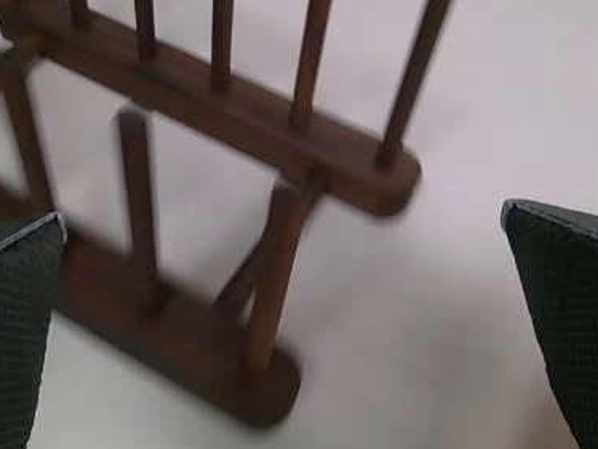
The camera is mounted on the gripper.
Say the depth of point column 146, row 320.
198 mm
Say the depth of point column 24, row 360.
81 mm
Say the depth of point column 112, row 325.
196 mm
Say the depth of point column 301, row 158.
248 mm
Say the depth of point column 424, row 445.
197 mm
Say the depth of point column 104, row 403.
192 mm
